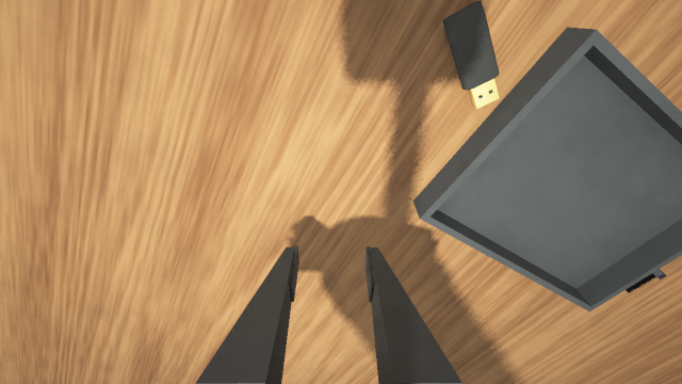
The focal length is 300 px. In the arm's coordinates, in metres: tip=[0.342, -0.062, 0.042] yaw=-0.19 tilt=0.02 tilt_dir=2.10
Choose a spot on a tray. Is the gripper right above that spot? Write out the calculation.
Tray: pixel (570, 175)
Going straight down, the gripper lands at: (333, 211)
Gap right in the picture: about 0.144 m
Gap up in the picture: about 0.033 m
Picture right, in the arm's axes = (cos(yaw), sin(yaw)) = (cos(-0.19), sin(-0.19)) = (0.982, -0.189)
Picture up, in the arm's axes = (-sin(yaw), cos(yaw)) = (0.189, 0.982)
Move = gap right * picture right + gap up * picture up = 0.144 * (0.982, -0.189) + 0.033 * (0.189, 0.982) = (0.148, 0.005) m
New position = tip + move = (0.342, -0.062) + (0.148, 0.005) = (0.490, -0.057) m
Distance to move = sqrt(0.148^2 + 0.005^2) = 0.148 m
Lined up (within 0.02 m)? 0.148 >= 0.02, so no
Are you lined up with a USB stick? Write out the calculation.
USB stick: pixel (473, 52)
Going straight down, the gripper lands at: (333, 211)
Gap right in the picture: about 0.066 m
Gap up in the picture: about 0.100 m
Picture right, in the arm's axes = (cos(yaw), sin(yaw)) = (cos(-0.19), sin(-0.19)) = (0.982, -0.189)
Picture up, in the arm's axes = (-sin(yaw), cos(yaw)) = (0.189, 0.982)
Move = gap right * picture right + gap up * picture up = 0.066 * (0.982, -0.189) + 0.100 * (0.189, 0.982) = (0.084, 0.086) m
New position = tip + move = (0.342, -0.062) + (0.084, 0.086) = (0.426, 0.024) m
Distance to move = sqrt(0.084^2 + 0.086^2) = 0.120 m
Lined up (within 0.02 m)? 0.120 >= 0.02, so no
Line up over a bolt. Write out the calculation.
Bolt: pixel (647, 280)
Going straight down, the gripper lands at: (333, 211)
Gap right in the picture: about 0.238 m
Gap up in the picture: about -0.054 m
Picture right, in the arm's axes = (cos(yaw), sin(yaw)) = (cos(-0.19), sin(-0.19)) = (0.982, -0.189)
Picture up, in the arm's axes = (-sin(yaw), cos(yaw)) = (0.189, 0.982)
Move = gap right * picture right + gap up * picture up = 0.238 * (0.982, -0.189) + (-0.054) * (0.189, 0.982) = (0.224, -0.098) m
New position = tip + move = (0.342, -0.062) + (0.224, -0.098) = (0.566, -0.160) m
Distance to move = sqrt(0.224^2 + (-0.098)^2) = 0.244 m
Already lined up (within 0.02 m)? 0.244 >= 0.02, so no
